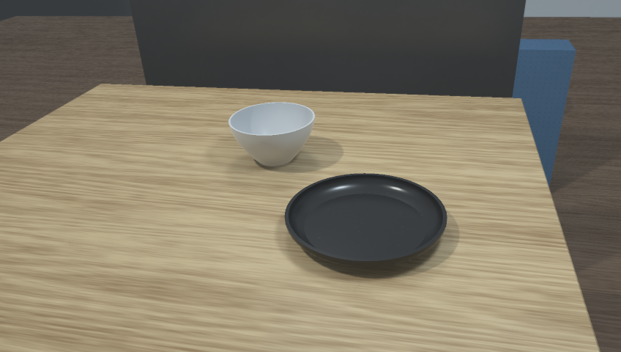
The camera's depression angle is 29°.
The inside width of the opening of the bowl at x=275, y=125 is 124 mm.
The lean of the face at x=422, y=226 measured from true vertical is 89°.
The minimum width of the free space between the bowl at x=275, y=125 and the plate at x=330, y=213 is 83 mm.
